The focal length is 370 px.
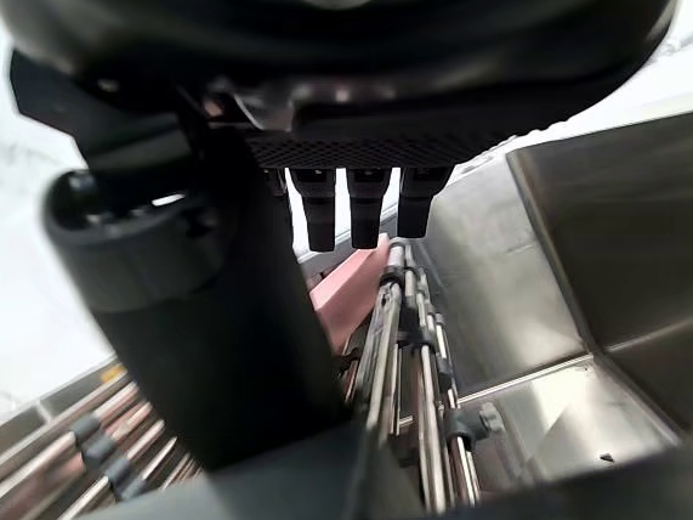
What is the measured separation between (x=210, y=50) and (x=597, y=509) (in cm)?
7.0

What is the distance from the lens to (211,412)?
0.198 feet

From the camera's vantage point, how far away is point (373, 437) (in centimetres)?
6.6

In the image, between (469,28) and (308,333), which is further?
(308,333)

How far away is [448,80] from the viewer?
53 millimetres

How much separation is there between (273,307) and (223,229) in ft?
0.051

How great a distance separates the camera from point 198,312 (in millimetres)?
53

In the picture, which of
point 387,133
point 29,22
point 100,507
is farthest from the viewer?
point 100,507

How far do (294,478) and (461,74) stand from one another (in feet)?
0.220

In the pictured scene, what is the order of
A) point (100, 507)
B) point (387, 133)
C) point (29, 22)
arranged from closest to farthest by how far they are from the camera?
point (29, 22)
point (387, 133)
point (100, 507)

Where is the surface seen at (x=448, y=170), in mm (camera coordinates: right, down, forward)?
(28, -25, 102)

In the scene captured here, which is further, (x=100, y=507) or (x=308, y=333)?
(x=100, y=507)

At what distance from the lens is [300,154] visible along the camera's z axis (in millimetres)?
76

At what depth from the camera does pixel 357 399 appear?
76 millimetres

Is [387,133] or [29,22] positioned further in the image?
[387,133]

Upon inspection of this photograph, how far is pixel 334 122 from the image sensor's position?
6.1 cm

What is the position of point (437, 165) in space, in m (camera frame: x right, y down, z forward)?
(0.020, -0.021, 0.082)

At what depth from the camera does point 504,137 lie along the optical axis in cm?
6.5

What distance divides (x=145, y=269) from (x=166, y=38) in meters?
0.029

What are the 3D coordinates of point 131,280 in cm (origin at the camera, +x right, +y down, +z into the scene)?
(-2.9, 0.3, 4.9)

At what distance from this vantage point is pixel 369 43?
0.158 ft

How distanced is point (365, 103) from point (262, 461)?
0.207ft
